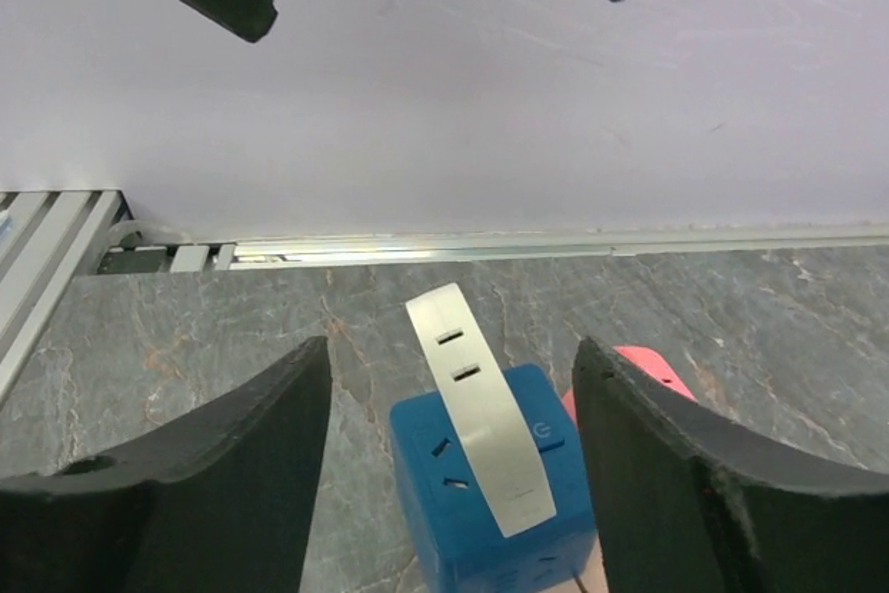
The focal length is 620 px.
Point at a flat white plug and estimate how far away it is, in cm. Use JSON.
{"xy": [482, 403], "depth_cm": 15.1}
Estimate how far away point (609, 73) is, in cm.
41.0
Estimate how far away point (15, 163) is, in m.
0.432
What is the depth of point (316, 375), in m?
0.131
